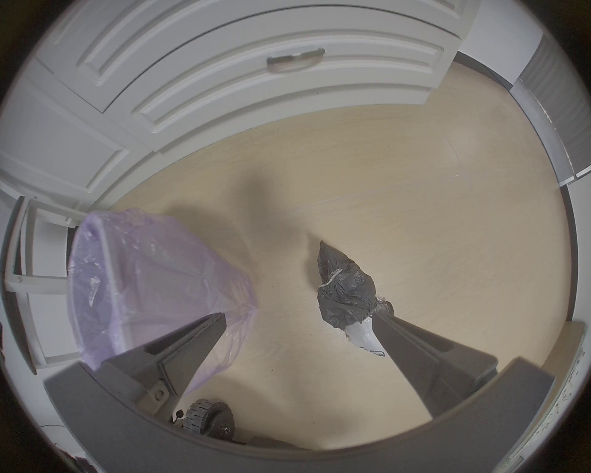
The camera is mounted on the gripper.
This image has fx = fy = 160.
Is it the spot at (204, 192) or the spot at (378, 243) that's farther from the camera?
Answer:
The spot at (204, 192)
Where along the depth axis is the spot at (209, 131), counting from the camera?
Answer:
Approx. 12.9 in
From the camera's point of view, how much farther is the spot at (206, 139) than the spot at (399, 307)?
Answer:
Approx. 3.5 in
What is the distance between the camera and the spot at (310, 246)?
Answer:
Approx. 12.1 in
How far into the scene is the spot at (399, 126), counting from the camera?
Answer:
Approx. 12.6 in
